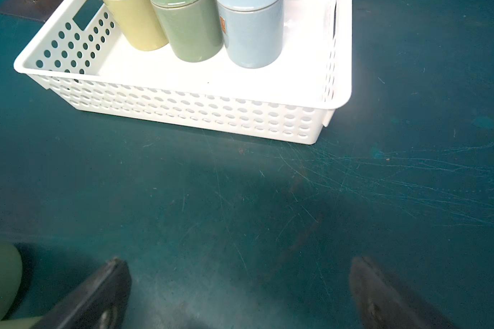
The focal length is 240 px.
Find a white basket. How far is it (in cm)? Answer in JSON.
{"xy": [277, 101], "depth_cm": 21.2}
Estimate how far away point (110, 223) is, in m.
0.256
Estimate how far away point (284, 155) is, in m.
0.271
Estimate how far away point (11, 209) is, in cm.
27.5
